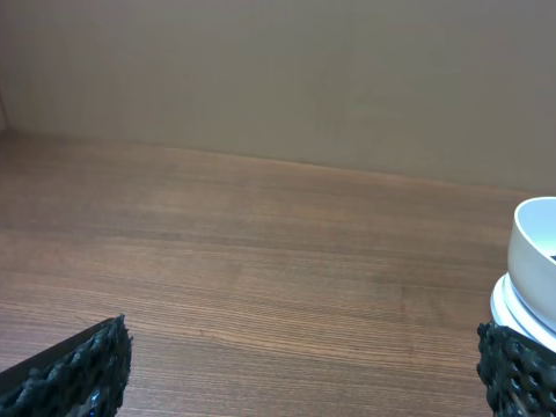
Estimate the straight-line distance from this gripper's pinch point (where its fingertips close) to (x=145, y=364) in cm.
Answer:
22.6

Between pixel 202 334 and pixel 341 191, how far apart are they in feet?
1.003

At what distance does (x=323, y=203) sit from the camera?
506 mm

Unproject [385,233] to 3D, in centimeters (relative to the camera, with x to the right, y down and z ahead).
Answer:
(13.2, 3.1, 45.1)

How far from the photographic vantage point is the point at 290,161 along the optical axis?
618 mm

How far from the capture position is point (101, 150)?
1.984 ft

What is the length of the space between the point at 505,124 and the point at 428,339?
0.402m

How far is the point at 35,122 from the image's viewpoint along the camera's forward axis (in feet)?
2.143

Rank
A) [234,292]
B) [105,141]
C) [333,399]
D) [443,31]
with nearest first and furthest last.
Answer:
1. [333,399]
2. [234,292]
3. [443,31]
4. [105,141]

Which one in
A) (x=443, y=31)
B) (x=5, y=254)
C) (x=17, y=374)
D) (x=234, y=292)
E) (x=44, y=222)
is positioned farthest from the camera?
(x=443, y=31)

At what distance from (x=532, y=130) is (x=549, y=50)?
0.115 meters

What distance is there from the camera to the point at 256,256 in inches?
15.67

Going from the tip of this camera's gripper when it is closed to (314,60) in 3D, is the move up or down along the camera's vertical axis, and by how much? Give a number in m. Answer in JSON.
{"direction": "up", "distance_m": 0.248}

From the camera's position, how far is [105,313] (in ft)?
1.053

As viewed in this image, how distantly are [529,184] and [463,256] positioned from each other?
27.9cm

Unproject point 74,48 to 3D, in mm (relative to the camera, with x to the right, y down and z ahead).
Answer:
(-299, -237, 584)

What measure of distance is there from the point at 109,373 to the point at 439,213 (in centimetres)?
48.8

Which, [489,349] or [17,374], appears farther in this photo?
[489,349]

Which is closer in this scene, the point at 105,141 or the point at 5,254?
the point at 5,254

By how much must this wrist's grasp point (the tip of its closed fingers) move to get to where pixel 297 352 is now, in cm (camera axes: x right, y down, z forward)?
(0.7, 7.9, 19.9)

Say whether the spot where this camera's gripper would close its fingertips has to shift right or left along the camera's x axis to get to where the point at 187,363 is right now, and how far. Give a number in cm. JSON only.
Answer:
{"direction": "left", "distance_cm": 7.4}

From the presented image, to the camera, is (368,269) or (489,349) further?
(368,269)

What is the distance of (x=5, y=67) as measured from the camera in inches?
24.16

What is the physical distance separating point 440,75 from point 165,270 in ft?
1.484

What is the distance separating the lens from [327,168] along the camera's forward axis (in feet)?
1.987

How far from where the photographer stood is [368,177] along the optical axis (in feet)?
1.922

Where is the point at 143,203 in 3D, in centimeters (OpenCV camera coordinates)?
(-16.3, -0.6, 47.6)
